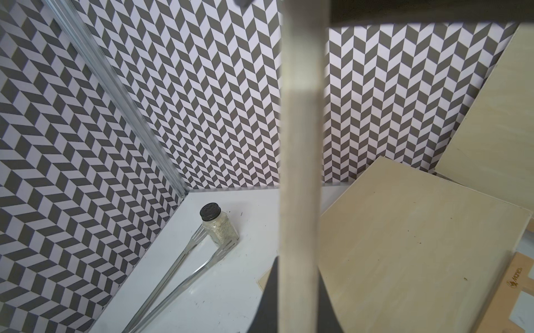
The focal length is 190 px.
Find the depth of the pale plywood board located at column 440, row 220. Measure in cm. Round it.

32 cm

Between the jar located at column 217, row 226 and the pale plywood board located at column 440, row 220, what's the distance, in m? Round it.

0.44 m

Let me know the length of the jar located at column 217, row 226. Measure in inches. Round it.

4 in

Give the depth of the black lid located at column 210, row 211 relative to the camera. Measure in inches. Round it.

17 in

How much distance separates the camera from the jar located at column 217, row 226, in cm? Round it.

44 cm

